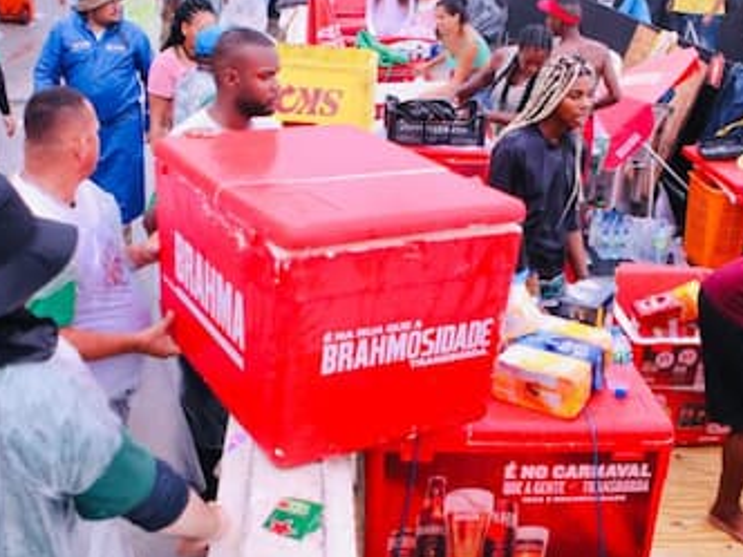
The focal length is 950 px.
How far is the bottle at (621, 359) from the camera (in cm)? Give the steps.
Opposite edges: (618, 327), (622, 397)
Real size ~ 24.1 cm
Size in the image = sqrt((622 - 618)**2 + (397 - 327)**2) = 70 px
Distance from the camera = focal length * real size / size in the image = 950 * 24.1 / 70 = 327.1 cm
